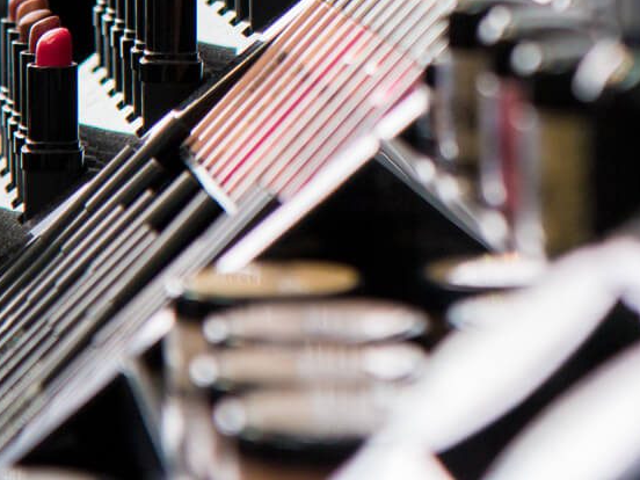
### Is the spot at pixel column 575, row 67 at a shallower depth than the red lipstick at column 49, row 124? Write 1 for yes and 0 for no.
1

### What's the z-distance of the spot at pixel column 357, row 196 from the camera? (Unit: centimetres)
93.5 cm

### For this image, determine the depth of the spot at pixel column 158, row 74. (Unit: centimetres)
118.5 cm

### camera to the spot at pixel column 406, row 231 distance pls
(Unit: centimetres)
92.6 cm

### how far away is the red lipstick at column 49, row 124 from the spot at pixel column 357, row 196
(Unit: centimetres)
31.3 cm

